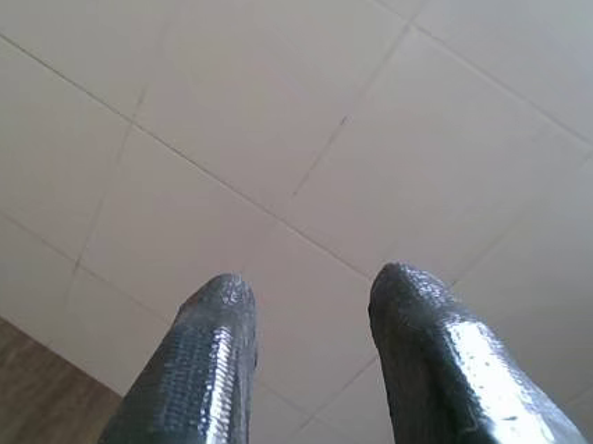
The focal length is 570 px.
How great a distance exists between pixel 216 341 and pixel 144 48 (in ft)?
1.868

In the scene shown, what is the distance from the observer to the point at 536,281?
1.937ft

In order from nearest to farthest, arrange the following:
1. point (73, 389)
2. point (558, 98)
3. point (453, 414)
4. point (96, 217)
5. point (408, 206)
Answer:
point (453, 414)
point (558, 98)
point (408, 206)
point (96, 217)
point (73, 389)

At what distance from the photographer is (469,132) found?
0.532 m

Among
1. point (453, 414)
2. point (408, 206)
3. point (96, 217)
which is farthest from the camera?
point (96, 217)

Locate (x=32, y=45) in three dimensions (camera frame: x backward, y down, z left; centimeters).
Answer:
(-61.9, -19.9, 29.8)

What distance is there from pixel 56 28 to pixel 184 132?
0.579 feet

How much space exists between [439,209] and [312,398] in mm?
351

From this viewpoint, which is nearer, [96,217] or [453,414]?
[453,414]

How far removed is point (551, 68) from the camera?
48.6 cm

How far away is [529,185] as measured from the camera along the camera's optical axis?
541 millimetres

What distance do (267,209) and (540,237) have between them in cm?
28.6

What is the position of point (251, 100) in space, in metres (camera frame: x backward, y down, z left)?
(-0.578, -0.124, 0.048)

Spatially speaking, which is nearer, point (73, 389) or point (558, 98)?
point (558, 98)

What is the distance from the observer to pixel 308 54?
0.537 m

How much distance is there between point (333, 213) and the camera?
0.619 metres

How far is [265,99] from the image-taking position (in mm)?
572

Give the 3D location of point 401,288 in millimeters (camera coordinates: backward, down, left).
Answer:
(-88, 11, -16)

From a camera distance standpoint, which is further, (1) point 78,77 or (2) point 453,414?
(1) point 78,77

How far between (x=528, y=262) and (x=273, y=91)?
1.025ft

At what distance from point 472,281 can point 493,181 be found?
12.2 cm

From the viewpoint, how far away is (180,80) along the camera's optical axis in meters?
0.589

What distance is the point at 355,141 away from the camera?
0.569 metres
